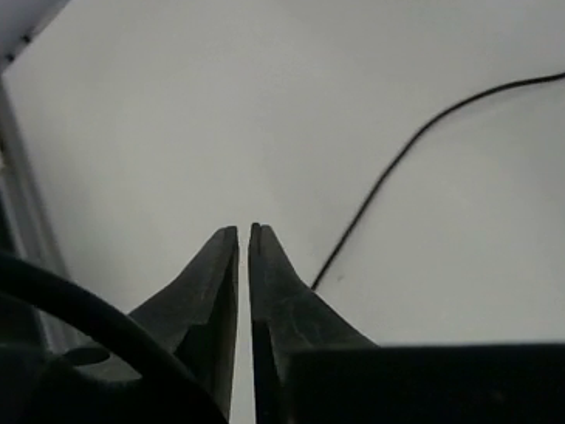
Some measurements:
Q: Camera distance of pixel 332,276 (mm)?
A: 380
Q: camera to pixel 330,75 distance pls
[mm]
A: 419
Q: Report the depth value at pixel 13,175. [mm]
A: 574
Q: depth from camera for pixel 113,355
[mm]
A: 77
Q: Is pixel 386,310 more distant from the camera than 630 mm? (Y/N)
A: N.
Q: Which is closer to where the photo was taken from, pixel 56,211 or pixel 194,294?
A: pixel 194,294
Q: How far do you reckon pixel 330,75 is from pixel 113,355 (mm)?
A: 365
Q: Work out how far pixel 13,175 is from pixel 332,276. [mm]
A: 354
